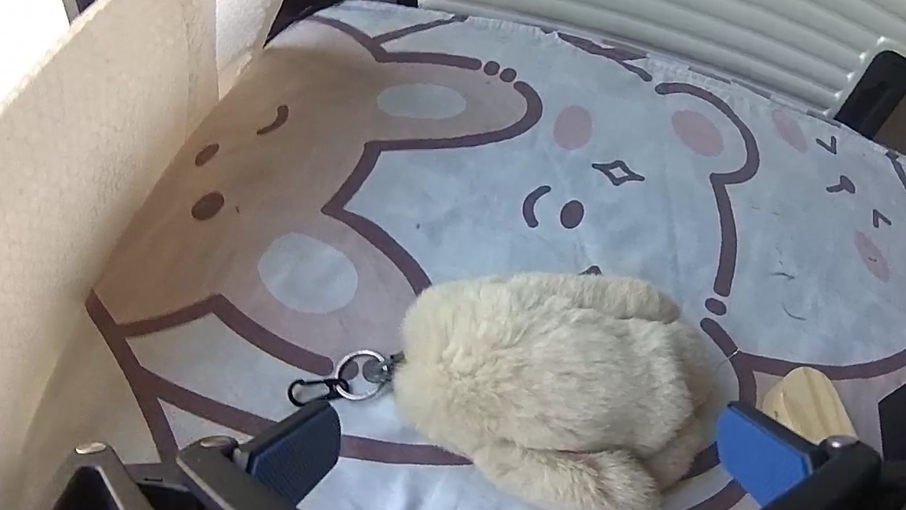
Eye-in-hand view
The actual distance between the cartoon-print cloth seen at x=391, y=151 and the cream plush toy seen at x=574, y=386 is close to 9 inches.
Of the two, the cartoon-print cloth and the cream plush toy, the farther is the cartoon-print cloth.
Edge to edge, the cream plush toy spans 6 inches.
